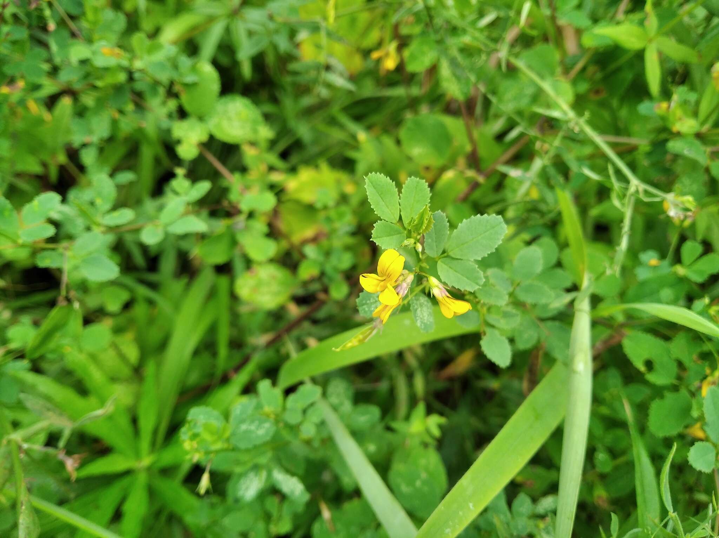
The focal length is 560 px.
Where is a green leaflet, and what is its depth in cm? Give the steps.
Pixel: (476, 236)
Opposite edges: (447, 252), (503, 222)
Size in pixels = √((503 − 447)² + (252 − 222)²) = 64 px
Real size ≈ 1.3 cm
Depth = focal length × real size / size in pixels = 560 × 1.3 / 64 = 11.4 cm
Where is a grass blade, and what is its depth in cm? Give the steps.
Pixel: (367, 350)
Opposite edges: (279, 372), (475, 327)
Size in pixels = √((475 − 279)² + (372 − 327)²) = 201 px
Real size ≈ 6.0 cm
Depth = focal length × real size / size in pixels = 560 × 6.0 / 201 = 16.7 cm
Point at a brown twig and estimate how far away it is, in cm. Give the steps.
Pixel: (252, 353)
Opposite edges: (177, 402), (325, 300)
Size in pixels = √((325 − 177)² + (402 − 300)²) = 180 px
Real size ≈ 6.9 cm
Depth = focal length × real size / size in pixels = 560 × 6.9 / 180 = 21.5 cm
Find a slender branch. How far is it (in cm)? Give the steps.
Pixel: (494, 166)
Opposite edges: (457, 201), (528, 135)
Size in pixels = √((528 − 457)² + (201 − 135)²) = 97 px
Real size ≈ 3.5 cm
Depth = focal length × real size / size in pixels = 560 × 3.5 / 97 = 20.2 cm
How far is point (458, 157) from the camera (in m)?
0.219
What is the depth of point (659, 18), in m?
0.156
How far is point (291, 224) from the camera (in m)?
0.230
